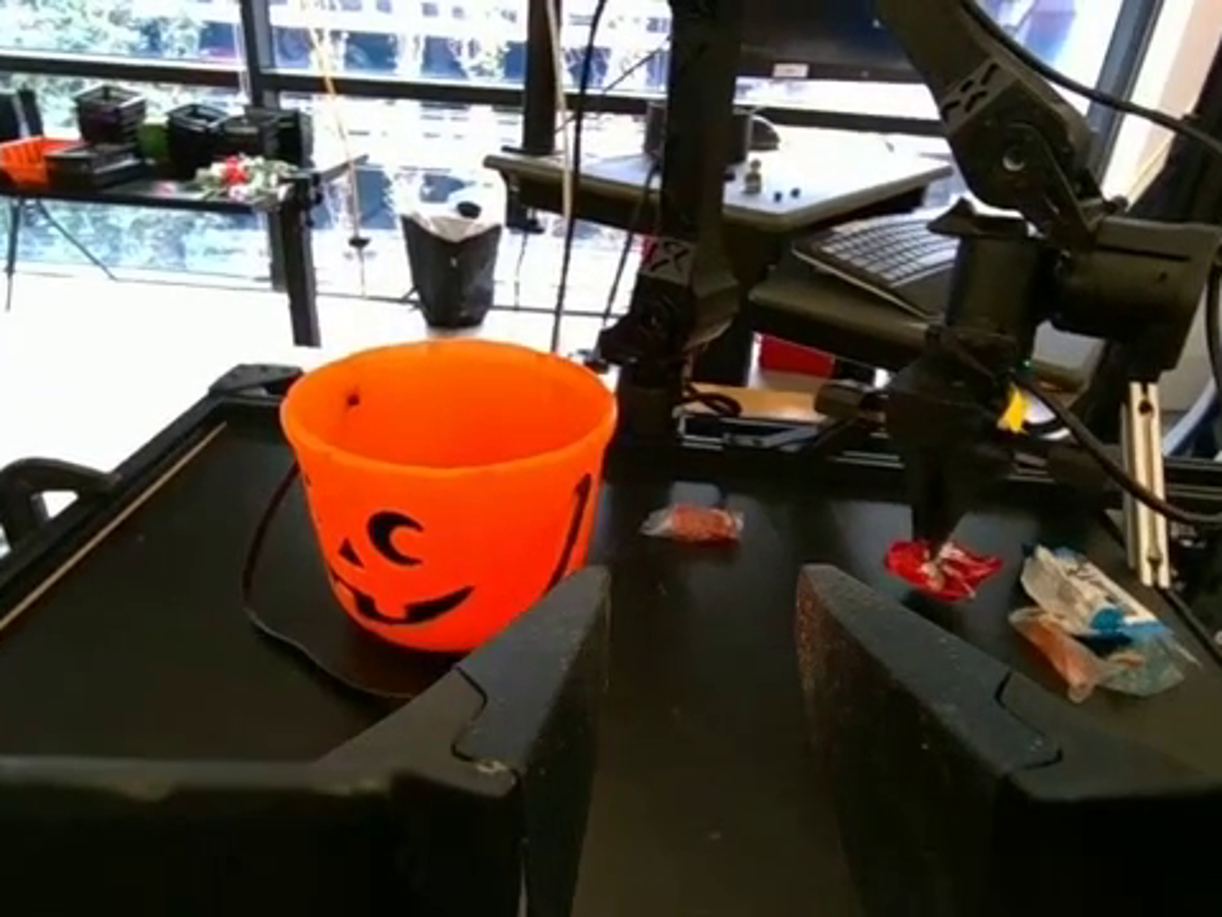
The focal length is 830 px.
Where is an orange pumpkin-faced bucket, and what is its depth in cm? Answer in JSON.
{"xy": [449, 431], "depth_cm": 53.4}
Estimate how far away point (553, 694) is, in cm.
7.2
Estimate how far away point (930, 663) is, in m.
0.075
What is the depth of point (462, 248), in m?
3.068
